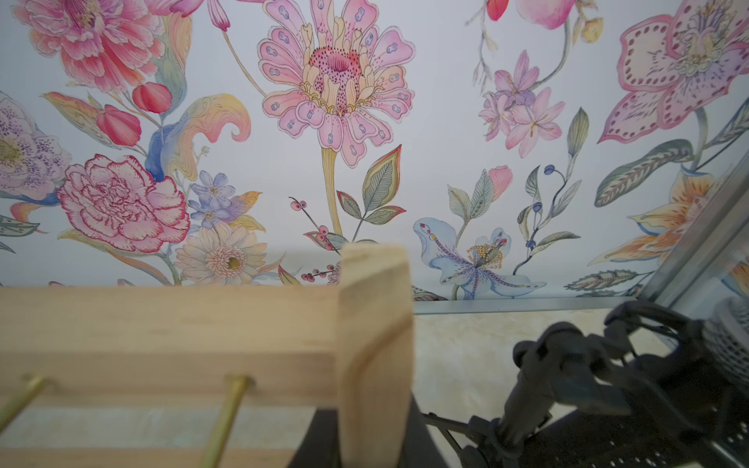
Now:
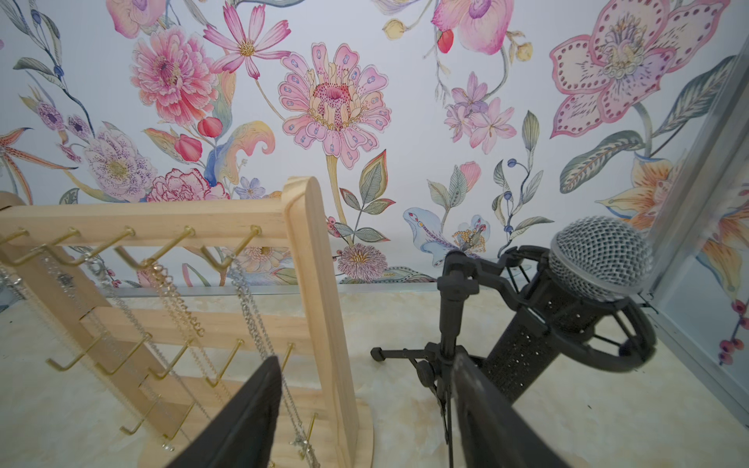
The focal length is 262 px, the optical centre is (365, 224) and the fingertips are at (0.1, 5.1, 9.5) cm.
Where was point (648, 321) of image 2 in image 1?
out of view
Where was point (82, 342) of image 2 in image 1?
out of view
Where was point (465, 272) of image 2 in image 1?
[586, 363]
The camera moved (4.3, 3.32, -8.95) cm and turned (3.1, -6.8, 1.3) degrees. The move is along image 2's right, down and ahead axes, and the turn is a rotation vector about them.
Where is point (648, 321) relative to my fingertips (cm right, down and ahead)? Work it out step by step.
Same point in image 1: out of view, so can't triangulate
Depth ≈ 17.7 cm
Right of the camera ≈ 19.2 cm
Down from the camera ≈ 6.1 cm
Offset = (right, down, depth) - fingertips = (19.2, 6.1, 17.7) - (0.1, 5.1, 9.5) = (19.1, 1.0, 8.2) cm
Between the fingers? no
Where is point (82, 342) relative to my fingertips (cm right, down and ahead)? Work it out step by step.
Same point in image 1: out of view, so can't triangulate
Depth ≈ 20.9 cm
Right of the camera ≈ -22.7 cm
Down from the camera ≈ 8.8 cm
Offset = (right, down, depth) - fingertips = (-22.7, 8.8, 20.9) - (0.1, 5.1, 9.5) = (-22.8, 3.7, 11.4) cm
Between the fingers? no
